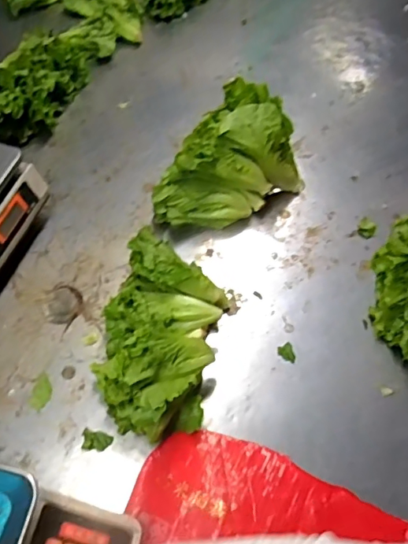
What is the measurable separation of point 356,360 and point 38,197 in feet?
1.535

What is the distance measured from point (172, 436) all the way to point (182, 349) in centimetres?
9.9

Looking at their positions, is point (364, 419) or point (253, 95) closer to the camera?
point (364, 419)

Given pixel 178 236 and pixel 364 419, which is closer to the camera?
pixel 364 419

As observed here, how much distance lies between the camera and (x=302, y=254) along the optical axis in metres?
0.716

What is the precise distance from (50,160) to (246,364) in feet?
1.499

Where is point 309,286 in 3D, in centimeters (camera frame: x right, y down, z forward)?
(13.8, 2.1, 68.4)

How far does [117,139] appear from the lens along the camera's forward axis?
0.855 meters

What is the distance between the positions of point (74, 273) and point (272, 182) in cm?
30.7

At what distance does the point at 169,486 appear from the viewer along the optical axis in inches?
20.66

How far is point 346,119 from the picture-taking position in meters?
0.881

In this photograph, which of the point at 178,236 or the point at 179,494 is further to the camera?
the point at 178,236

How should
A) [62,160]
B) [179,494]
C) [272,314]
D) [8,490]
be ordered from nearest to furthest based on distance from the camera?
[8,490], [179,494], [272,314], [62,160]

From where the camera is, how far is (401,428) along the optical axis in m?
0.574

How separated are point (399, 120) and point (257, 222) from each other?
0.315 metres

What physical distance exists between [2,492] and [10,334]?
249 millimetres

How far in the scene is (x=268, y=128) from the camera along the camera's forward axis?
2.316ft

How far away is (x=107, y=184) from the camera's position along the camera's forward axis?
0.788 metres

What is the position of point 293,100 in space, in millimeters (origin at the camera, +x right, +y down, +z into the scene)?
(150, -288, 922)

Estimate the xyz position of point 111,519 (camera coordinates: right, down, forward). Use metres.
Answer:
(-0.089, 0.240, 0.464)

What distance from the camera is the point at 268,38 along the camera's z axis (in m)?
1.017

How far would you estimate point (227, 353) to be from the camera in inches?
24.87

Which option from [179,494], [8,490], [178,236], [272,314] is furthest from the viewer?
[178,236]
